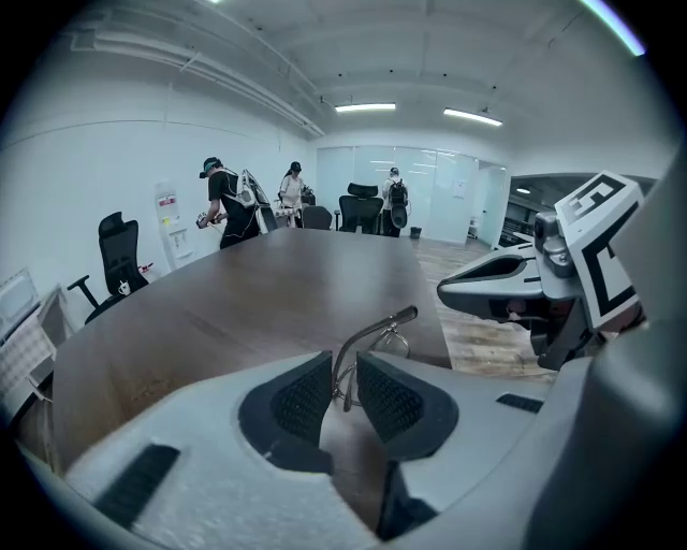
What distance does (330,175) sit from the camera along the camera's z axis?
423.8cm

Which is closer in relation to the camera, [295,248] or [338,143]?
[295,248]

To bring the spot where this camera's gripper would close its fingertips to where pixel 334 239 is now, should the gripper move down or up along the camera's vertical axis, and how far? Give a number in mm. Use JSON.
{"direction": "up", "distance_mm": 211}

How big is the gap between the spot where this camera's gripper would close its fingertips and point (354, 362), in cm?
11.7

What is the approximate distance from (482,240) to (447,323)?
4.417m

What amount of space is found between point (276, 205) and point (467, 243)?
5.035 meters

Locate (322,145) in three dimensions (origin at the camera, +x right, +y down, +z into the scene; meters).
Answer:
(-0.595, -3.600, 3.931)

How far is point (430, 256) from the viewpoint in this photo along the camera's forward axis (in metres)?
2.845

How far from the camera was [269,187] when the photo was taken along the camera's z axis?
2972 mm

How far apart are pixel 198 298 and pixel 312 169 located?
5128mm

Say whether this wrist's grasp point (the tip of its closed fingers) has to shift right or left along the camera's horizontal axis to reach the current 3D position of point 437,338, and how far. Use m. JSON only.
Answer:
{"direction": "right", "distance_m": 0.149}

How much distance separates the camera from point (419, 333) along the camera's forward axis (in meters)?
0.251

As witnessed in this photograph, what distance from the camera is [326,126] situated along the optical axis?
144.32 inches

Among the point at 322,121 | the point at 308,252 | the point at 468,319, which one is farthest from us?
the point at 322,121

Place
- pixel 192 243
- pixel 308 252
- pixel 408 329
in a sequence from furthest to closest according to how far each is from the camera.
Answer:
pixel 192 243
pixel 308 252
pixel 408 329

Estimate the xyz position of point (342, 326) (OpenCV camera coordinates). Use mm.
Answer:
(-1, 92, 265)

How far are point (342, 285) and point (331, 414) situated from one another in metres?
0.274

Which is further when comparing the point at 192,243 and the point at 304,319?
the point at 192,243

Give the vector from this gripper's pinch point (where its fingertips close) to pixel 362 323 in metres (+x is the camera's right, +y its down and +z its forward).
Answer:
(0.024, 0.037, 0.161)

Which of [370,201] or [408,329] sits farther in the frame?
[370,201]

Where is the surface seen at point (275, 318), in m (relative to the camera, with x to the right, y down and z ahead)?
(-0.122, 0.084, 0.272)

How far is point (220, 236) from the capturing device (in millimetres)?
2136

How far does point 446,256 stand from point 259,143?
13.832 feet

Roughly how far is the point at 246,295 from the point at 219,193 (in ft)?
4.736

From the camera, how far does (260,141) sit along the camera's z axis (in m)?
2.404

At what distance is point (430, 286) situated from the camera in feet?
6.126

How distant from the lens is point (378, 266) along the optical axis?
48.8 cm
